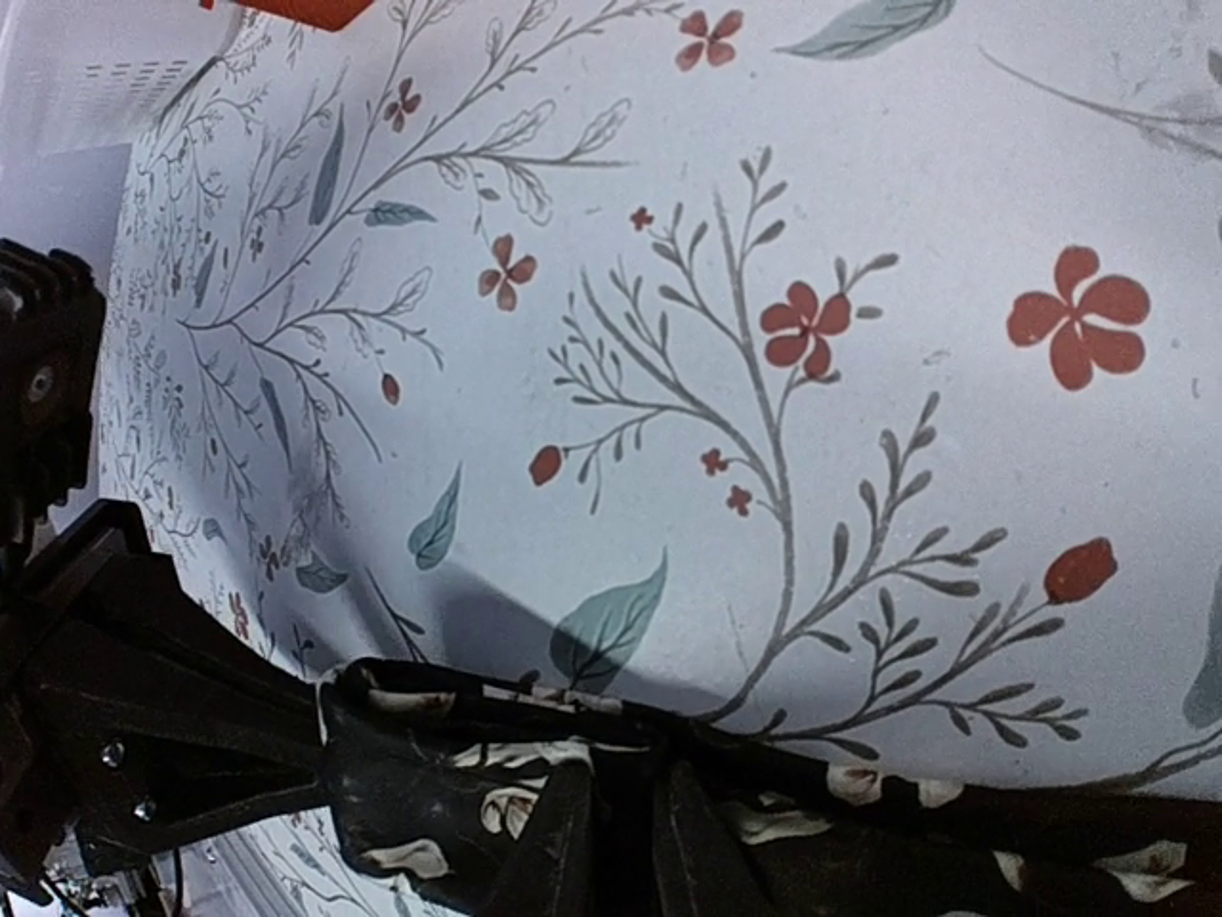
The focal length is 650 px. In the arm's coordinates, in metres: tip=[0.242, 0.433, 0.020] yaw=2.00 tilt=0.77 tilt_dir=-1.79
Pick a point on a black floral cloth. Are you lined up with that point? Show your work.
Black floral cloth: pixel (489, 778)
Where the gripper would land if lowered vertically: (653, 768)
Offset right in the picture ~ -0.015 m
Offset up in the picture ~ 0.003 m
Picture right, in the arm's axes = (cos(yaw), sin(yaw)) = (cos(2.00), sin(2.00)) = (-0.416, 0.909)
Picture up, in the arm's axes = (-sin(yaw), cos(yaw)) = (-0.909, -0.416)
Move = offset right * picture right + offset up * picture up = -0.015 * (-0.416, 0.909) + 0.003 * (-0.909, -0.416) = (0.004, -0.015) m
Target = tip + move = (0.242, 0.433) + (0.004, -0.015) = (0.246, 0.418) m
Length of the move = sqrt(0.004**2 + (-0.015)**2) = 0.016 m
Lined up (within 0.02 m)? 0.016 < 0.02, so yes
